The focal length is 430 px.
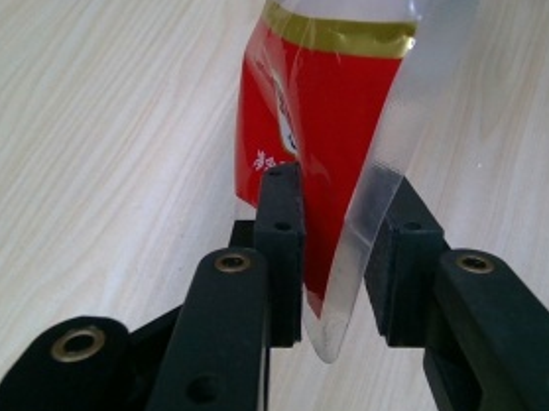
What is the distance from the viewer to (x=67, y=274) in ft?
0.787

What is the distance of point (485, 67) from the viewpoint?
278 mm

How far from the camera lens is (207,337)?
0.192 ft

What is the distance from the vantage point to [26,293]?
237 millimetres

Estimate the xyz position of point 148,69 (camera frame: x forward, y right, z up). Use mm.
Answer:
(297, -86, 93)

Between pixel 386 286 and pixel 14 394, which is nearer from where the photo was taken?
pixel 14 394

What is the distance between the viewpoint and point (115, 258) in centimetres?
24.2

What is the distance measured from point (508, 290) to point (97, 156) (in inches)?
10.07

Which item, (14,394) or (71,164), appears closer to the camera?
(14,394)

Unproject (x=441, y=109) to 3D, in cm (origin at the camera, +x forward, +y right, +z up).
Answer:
(26.7, 10.8, 6.2)

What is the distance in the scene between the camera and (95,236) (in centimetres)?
24.8

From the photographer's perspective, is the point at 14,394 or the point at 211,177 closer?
the point at 14,394

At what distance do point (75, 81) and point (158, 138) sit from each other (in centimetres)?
8.0

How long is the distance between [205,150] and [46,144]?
102 millimetres

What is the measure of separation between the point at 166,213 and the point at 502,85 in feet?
0.753

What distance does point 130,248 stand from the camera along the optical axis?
9.57 inches

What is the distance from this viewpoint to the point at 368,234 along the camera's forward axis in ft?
0.277
